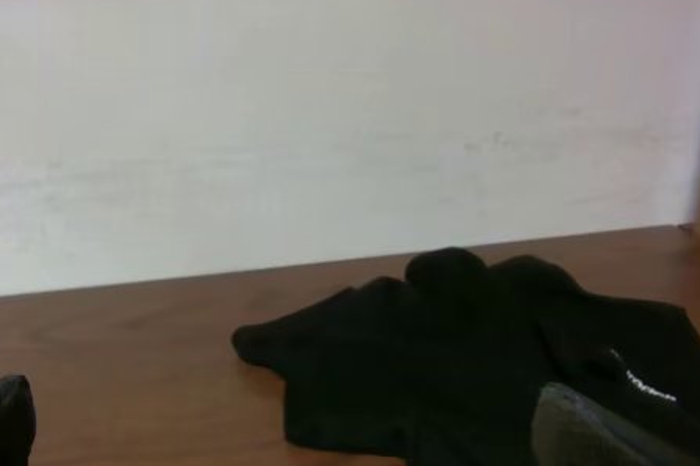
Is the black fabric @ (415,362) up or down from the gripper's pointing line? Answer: To aim directly at the black fabric @ (415,362), the end effector must shift, in its own frame, down.
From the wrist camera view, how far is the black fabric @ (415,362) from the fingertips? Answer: The fingertips are 338 mm from the black fabric @ (415,362).
